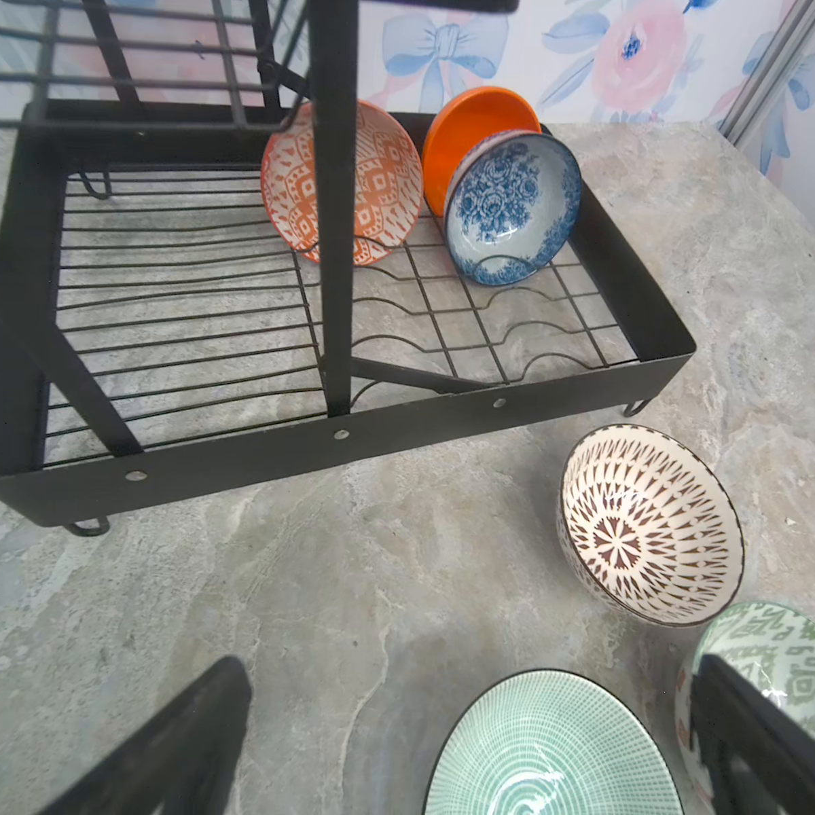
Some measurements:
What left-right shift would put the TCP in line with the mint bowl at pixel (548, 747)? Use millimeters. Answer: 41 millimeters right
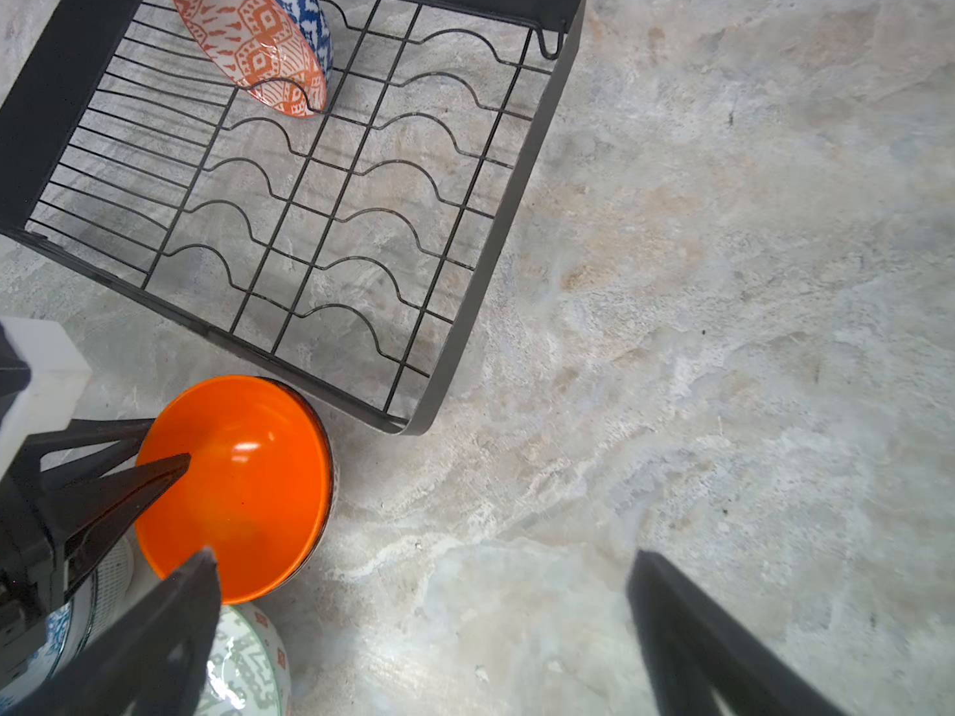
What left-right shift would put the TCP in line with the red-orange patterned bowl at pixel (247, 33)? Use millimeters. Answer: 136 millimeters left
